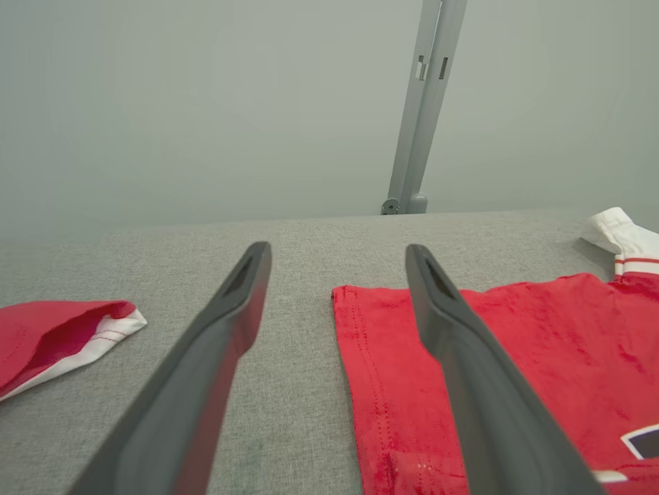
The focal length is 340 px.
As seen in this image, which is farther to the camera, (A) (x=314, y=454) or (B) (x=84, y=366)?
(B) (x=84, y=366)

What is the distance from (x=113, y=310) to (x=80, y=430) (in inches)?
2.61

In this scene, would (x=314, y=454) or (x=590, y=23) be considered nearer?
(x=314, y=454)

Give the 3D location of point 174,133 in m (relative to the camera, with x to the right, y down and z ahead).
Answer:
(-0.255, -0.187, 0.533)

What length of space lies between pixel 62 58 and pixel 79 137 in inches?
4.53

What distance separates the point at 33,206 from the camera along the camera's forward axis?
1.806 feet

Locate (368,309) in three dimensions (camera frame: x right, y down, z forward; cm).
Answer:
(2.6, 4.1, 22.5)

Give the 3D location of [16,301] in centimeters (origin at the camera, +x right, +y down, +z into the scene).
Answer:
(-22.3, 3.9, 22.6)

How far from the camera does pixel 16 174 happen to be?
51.5cm

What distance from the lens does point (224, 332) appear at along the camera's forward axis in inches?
2.89

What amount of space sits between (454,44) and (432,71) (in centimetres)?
5.3

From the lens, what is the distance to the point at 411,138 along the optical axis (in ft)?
2.052

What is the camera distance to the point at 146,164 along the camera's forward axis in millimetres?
552

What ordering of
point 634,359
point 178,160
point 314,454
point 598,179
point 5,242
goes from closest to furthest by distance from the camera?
point 314,454 < point 634,359 < point 5,242 < point 178,160 < point 598,179

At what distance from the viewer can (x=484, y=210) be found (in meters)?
0.761

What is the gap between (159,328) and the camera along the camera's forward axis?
212 millimetres

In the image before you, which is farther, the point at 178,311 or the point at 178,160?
the point at 178,160

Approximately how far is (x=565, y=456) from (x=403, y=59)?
59.9 centimetres

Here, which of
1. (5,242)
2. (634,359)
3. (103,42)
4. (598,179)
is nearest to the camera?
(634,359)

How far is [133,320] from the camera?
204mm

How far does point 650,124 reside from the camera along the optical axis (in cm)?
70.8

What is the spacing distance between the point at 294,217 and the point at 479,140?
39.8 cm

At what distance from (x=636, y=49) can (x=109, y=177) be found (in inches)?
39.00
